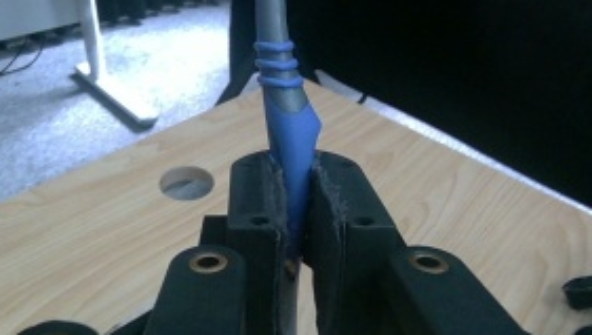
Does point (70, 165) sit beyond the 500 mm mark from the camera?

yes

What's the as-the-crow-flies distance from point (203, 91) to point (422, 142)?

1307 mm or so.

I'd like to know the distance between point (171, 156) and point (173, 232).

102 mm or so.

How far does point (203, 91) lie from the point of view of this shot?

Somewhere near 1701 mm.

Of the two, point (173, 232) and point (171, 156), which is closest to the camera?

I'd say point (173, 232).

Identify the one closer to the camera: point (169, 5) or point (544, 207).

Point (544, 207) is the nearer one.

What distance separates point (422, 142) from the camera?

The depth is 515 mm.

